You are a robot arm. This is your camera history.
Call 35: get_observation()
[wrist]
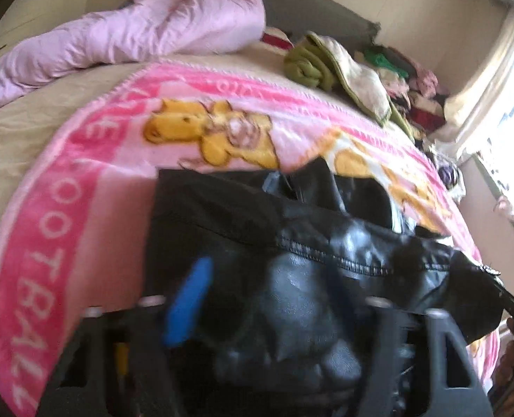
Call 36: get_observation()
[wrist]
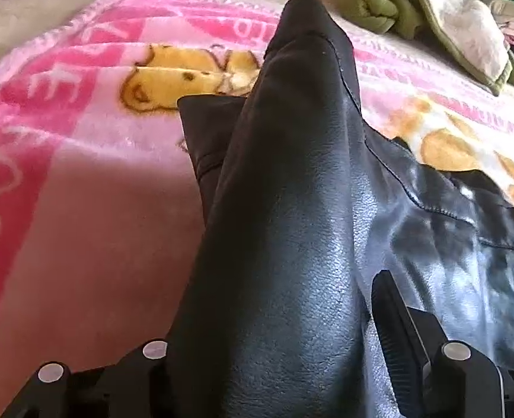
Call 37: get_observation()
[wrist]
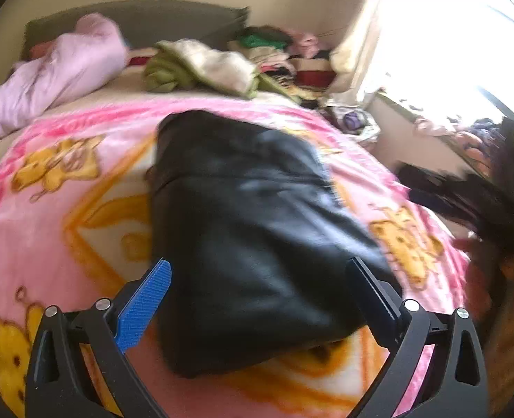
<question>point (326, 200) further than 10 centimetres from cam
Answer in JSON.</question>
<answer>{"answer": true}</answer>
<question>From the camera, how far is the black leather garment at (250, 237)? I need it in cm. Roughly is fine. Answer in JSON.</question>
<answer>{"answer_cm": 15}</answer>
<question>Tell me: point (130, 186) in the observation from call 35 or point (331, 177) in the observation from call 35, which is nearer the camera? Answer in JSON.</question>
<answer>{"answer": "point (130, 186) in the observation from call 35"}</answer>
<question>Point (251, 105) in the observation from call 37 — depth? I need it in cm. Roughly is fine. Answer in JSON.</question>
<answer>{"answer_cm": 69}</answer>
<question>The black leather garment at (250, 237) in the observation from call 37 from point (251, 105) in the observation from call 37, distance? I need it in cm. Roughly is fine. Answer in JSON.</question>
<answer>{"answer_cm": 66}</answer>
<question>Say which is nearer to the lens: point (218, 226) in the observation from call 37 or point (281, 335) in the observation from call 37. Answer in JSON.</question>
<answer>{"answer": "point (281, 335) in the observation from call 37"}</answer>
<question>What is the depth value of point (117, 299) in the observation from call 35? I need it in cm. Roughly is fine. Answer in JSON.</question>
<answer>{"answer_cm": 13}</answer>
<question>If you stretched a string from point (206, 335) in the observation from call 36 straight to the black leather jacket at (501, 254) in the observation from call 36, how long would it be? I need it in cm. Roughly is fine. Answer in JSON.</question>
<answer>{"answer_cm": 26}</answer>
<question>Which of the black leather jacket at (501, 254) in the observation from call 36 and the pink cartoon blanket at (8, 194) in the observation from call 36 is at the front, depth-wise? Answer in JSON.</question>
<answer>{"answer": "pink cartoon blanket"}</answer>
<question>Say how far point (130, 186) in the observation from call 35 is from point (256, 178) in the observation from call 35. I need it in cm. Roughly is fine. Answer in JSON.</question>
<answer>{"answer_cm": 13}</answer>
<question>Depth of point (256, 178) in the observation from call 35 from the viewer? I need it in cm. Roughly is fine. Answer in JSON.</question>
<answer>{"answer_cm": 22}</answer>
